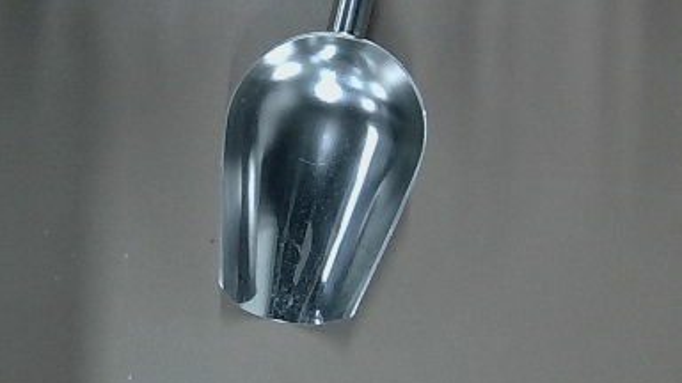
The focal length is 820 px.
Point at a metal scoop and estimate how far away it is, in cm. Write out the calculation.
Position in the image: (325, 125)
Edge pixels: (251, 67), (413, 88)
Apparent size = sqrt((413 - 251)**2 + (88 - 67)**2) = 163 px
True size ~ 7.9 cm
Distance from the camera = focal length * true size / apparent size = 820 * 7.9 / 163 = 39.7 cm
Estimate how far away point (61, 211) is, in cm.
43.2
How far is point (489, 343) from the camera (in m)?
0.439
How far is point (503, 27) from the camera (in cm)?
44.3
